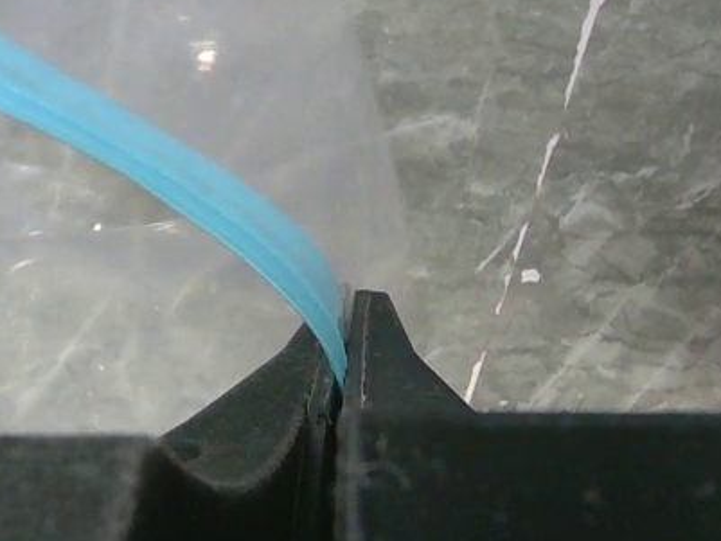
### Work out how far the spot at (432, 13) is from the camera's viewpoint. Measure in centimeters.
35.3

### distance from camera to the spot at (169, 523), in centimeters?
3.9

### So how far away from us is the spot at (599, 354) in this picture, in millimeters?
322

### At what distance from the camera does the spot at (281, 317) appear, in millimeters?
354

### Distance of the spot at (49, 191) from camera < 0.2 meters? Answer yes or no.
no

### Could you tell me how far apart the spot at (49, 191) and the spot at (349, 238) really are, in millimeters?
154

